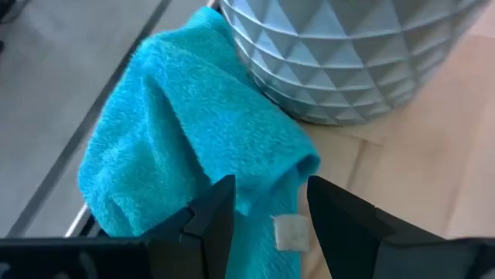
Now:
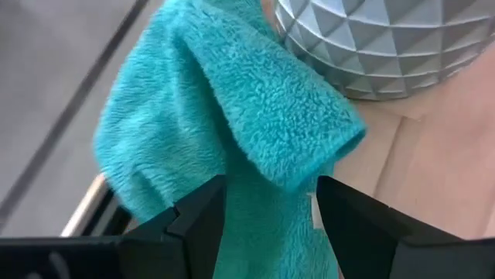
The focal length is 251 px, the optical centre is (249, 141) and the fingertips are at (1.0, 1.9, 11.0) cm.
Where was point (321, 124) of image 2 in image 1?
[267, 151]
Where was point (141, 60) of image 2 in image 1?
[122, 95]
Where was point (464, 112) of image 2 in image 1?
[421, 135]
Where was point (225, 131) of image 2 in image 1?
[193, 159]
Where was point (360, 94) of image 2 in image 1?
[320, 120]
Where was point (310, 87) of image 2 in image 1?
[259, 118]
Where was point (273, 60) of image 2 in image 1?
[227, 95]
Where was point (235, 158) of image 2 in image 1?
[201, 183]
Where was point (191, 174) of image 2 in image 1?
[158, 201]
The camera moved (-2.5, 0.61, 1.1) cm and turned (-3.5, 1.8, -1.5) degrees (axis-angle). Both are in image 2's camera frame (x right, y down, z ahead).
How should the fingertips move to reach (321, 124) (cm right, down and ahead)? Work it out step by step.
Match in image 1: (267, 151)
Lens distortion: small
Corrected for the turn = (267, 151) rotated by (3.5, -1.8, 1.5) degrees = (259, 136)
Parallax in x = 259 - 321 = -62 px
Pixels from centre = 259 - 249 = 10 px
Depth = (focal length · move right - pixels from centre · move ahead) / parallax = (251 · (-2.5) - 10 · 1.1) / (-62) = (-627.5 - 11) / (-62) = -638.5 / (-62) = 10.3 cm
Right of the camera = (x - centre x) · depth / focal length = (321 - 249) · 10.3 / 251 = 3.0 cm
Down from the camera = (y - centre y) · depth / focal length = (124 - 141) · 10.3 / 251 = -0.7 cm
From the fingertips = (right, down, depth) - fingertips = (3.0, -0.7, 10.3) - (1.0, 1.9, 11.0) = (2.0, -2.6, -0.7) cm
Between the fingers? no
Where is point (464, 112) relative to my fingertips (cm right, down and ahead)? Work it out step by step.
Match in image 1: (421, 135)
Lens distortion: small
Corrected for the turn = (421, 135) rotated by (3.5, -1.8, 1.5) degrees = (410, 124)
Parallax in x = 410 - 464 = -54 px
Pixels from centre = 410 - 249 = 161 px
Depth = (focal length · move right - pixels from centre · move ahead) / parallax = (251 · (-2.5) - 161 · 1.1) / (-54) = (-627.5 - 177.1) / (-54) = -804.6 / (-54) = 14.9 cm
Right of the camera ≈ 12.9 cm
Down from the camera ≈ -1.8 cm
From the fingertips = (right, down, depth) - fingertips = (12.9, -1.8, 14.9) - (1.0, 1.9, 11.0) = (11.9, -3.7, 3.9) cm
Between the fingers? no
